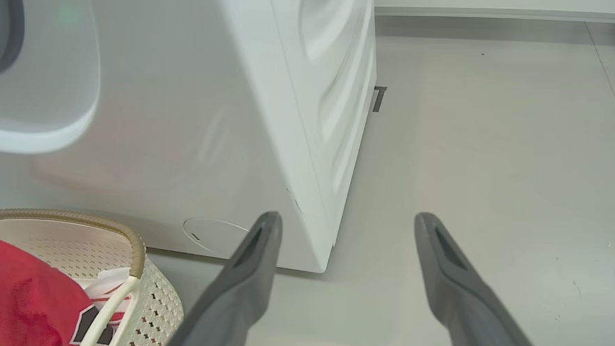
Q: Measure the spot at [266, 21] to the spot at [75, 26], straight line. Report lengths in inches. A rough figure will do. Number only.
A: 6
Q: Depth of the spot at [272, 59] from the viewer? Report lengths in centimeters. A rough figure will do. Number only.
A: 26
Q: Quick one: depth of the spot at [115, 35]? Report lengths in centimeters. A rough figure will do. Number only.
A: 24
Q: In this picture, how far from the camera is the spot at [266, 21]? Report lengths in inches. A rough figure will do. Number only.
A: 10
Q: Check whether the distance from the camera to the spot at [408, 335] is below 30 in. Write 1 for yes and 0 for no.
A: 1
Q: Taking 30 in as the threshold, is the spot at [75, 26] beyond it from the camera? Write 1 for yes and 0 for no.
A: 0
